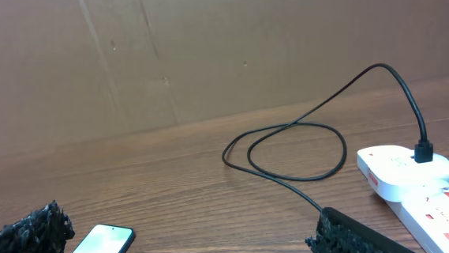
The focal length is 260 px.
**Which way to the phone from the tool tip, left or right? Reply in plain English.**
Left, no doubt.

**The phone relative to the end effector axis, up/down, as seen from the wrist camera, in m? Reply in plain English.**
Target offset 0.222 meters down.

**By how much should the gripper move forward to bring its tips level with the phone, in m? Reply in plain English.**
Estimated 0.164 meters.

